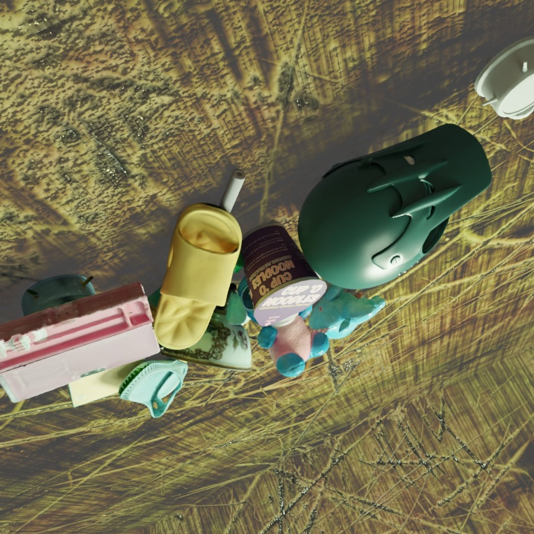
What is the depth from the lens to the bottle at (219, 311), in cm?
108.1
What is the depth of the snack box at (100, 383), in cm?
125.1
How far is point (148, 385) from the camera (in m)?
1.292
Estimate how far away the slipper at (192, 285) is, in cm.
98.6
